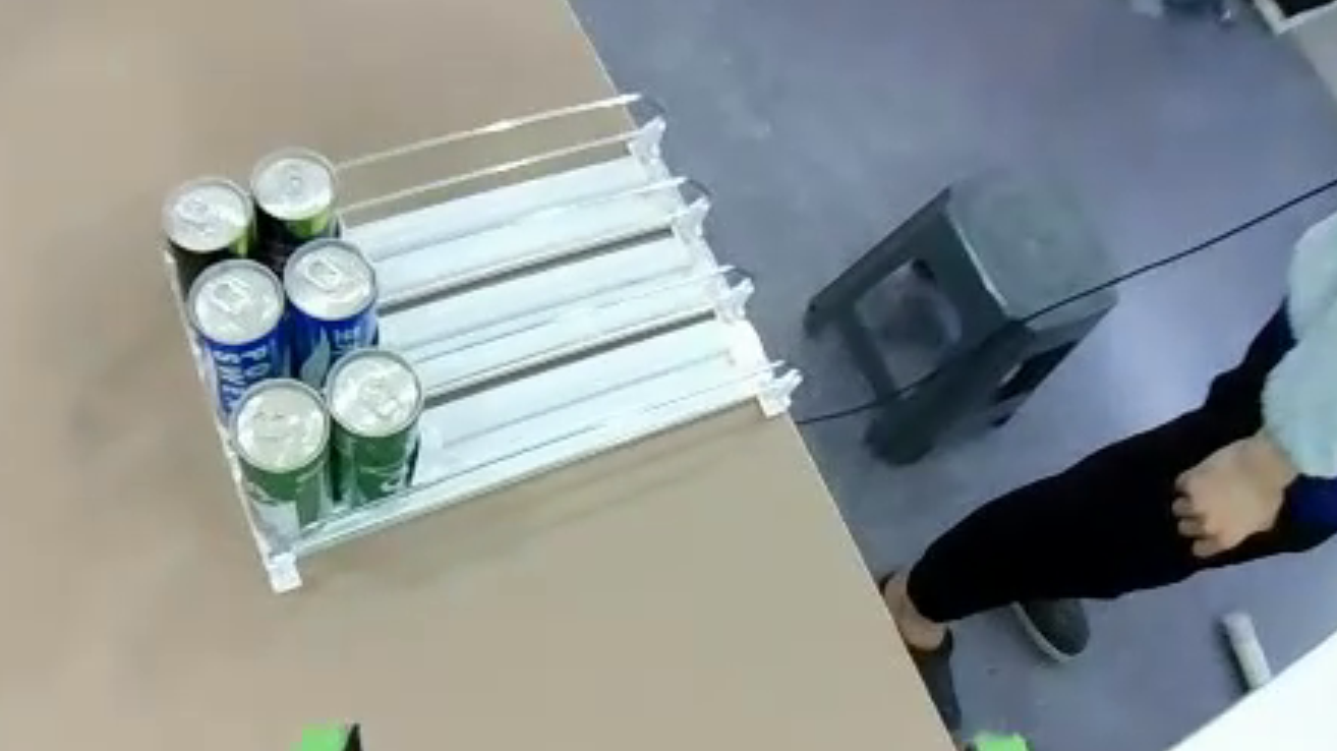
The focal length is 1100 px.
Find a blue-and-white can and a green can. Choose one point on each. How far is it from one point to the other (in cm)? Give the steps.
Blue-and-white can: pixel (233, 300), depth ≈ 56.9 cm
Green can: pixel (376, 395), depth ≈ 57.1 cm
Gap across the image ≈ 9.8 cm
Depth gap = 57.1 - 56.9 = 0.2 cm
Total distance = √(gap across the image² + depth gap²) = √(9.8² + 0.2²) = 9.8 cm
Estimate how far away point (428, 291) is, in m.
0.752
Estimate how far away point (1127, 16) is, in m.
2.464
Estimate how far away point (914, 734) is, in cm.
72.3
